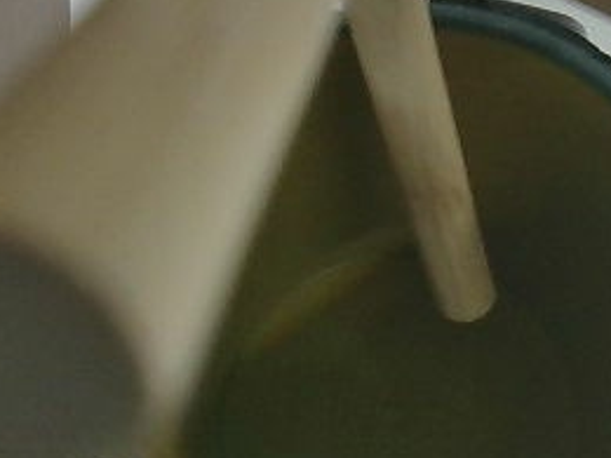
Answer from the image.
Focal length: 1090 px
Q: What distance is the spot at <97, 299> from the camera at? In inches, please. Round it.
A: 2 inches
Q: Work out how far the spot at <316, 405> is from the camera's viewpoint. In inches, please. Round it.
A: 7 inches
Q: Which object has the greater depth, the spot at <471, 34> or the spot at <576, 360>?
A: the spot at <576, 360>
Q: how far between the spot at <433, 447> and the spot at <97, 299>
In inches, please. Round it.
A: 5 inches
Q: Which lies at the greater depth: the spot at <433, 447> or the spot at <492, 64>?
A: the spot at <433, 447>
